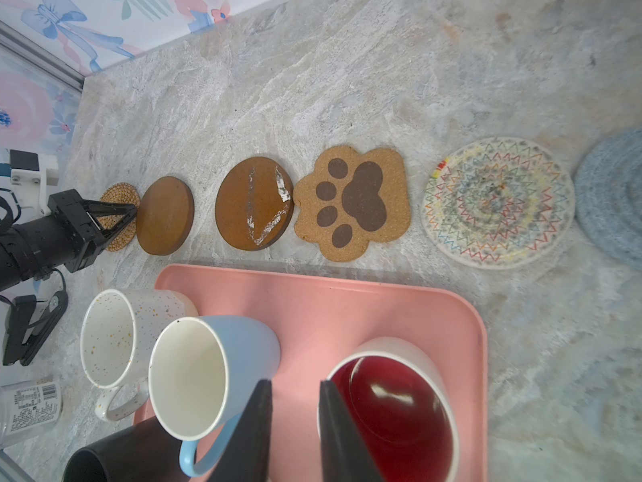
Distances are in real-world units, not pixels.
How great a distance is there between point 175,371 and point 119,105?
0.511m

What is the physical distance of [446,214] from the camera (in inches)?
10.07

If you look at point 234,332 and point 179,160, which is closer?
point 234,332

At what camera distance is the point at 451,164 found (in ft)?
0.861

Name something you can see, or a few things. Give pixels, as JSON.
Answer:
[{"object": "clear jar", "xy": [13, 411]}]

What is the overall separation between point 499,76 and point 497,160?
3.14 inches

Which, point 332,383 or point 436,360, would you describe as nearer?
point 332,383

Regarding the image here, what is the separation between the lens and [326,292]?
0.283 m

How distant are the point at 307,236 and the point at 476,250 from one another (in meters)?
0.160

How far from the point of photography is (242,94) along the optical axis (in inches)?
15.00

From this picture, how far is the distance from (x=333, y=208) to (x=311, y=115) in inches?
4.67

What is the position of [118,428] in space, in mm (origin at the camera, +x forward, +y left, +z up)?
(354, 284, -245)

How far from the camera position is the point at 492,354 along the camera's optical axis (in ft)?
0.758

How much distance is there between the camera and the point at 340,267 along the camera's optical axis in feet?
0.950

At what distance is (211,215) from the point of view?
14.20 inches

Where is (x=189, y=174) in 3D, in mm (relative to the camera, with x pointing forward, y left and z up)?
(389, 198, 93)

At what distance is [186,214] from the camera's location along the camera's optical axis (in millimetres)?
362

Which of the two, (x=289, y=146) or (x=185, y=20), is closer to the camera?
(x=289, y=146)
